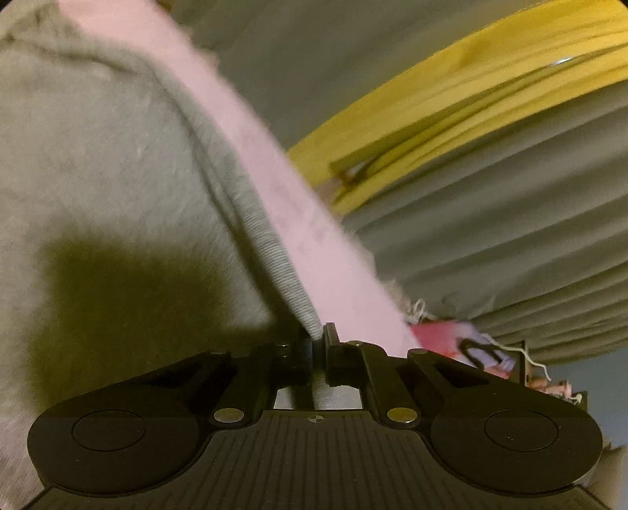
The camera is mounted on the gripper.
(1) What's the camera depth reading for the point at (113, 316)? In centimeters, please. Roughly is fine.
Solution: About 10 cm.
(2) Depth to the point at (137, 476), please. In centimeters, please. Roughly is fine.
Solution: About 4 cm.
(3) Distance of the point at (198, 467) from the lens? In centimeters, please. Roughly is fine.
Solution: About 4 cm.
